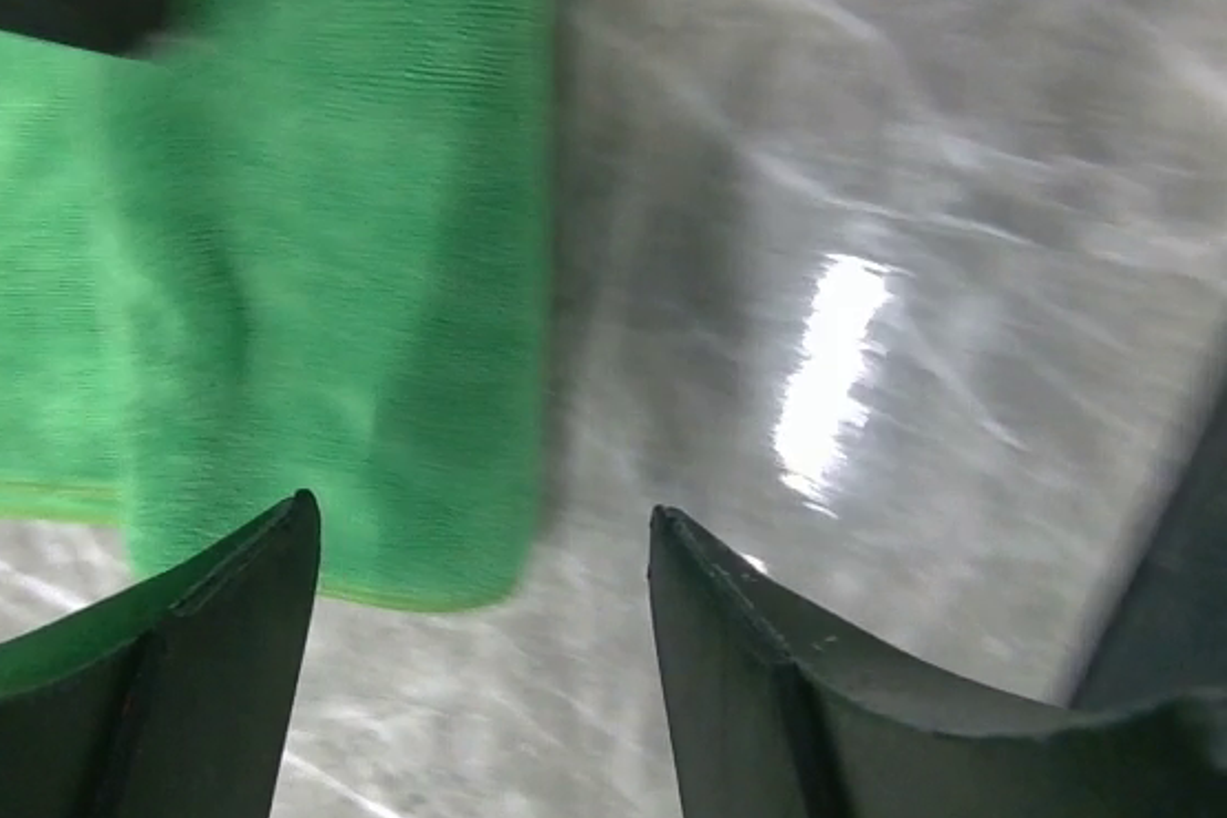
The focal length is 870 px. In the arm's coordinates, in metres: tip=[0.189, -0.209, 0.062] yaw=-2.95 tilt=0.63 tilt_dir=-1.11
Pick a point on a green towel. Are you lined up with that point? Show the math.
Green towel: pixel (222, 275)
Where the gripper would land if lowered straight down: (534, 436)
Error right in the image ≈ -0.072 m
Error up in the image ≈ 0.035 m
Image right, in the arm's axes = (cos(yaw), sin(yaw)) = (cos(-2.95), sin(-2.95)) = (-0.982, -0.190)
Image up, in the arm's axes = (-sin(yaw), cos(yaw)) = (0.190, -0.982)
Move = error right × image right + error up × image up = -0.072 × (-0.982, -0.190) + 0.035 × (0.190, -0.982) = (0.077, -0.021) m
Target = tip + move = (0.189, -0.209) + (0.077, -0.021) = (0.266, -0.230) m
Length of the move = √(0.077² + (-0.021)²) = 0.080 m
Lined up (within 0.02 m)? 0.080 ≥ 0.02, so no
